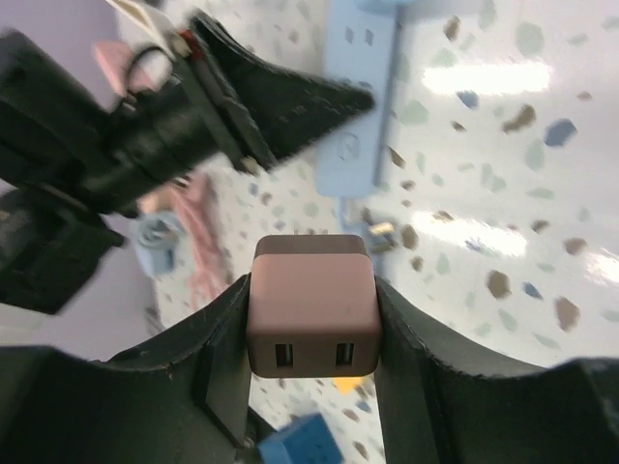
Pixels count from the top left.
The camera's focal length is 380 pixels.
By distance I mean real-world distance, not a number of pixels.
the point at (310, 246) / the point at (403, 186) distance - 0.16 metres.
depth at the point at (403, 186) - 0.28 metres.
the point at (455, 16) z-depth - 0.22 metres.
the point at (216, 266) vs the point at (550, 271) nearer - The point at (550, 271).
